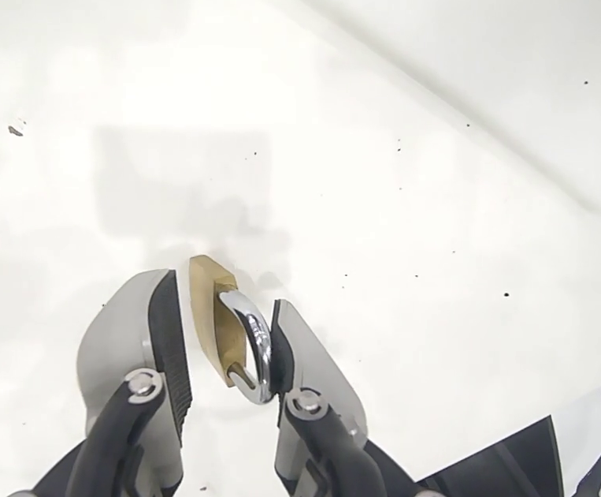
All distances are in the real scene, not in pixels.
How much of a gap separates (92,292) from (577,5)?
0.230 meters

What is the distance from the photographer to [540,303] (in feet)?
0.692

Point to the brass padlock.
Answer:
[209, 324]

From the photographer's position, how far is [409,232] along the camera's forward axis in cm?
18.1

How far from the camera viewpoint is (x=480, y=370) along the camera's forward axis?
0.214m

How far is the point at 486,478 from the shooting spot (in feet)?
2.055

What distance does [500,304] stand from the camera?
8.06 inches

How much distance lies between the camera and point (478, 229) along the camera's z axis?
189 millimetres

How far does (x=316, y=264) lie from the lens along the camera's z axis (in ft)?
0.568

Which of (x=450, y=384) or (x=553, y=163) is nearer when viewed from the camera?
(x=553, y=163)

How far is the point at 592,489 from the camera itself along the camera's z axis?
738 millimetres

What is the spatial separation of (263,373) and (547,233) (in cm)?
16.4

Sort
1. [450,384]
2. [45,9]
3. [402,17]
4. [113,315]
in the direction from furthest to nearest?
[450,384] > [402,17] > [45,9] > [113,315]

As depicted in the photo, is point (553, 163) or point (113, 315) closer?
point (113, 315)

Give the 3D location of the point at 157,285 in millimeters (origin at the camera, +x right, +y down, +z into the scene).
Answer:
(-41, 10, 105)

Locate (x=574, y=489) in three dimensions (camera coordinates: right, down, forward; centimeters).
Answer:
(53.5, 45.9, 71.7)

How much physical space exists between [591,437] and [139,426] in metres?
0.925

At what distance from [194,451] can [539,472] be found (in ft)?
2.453
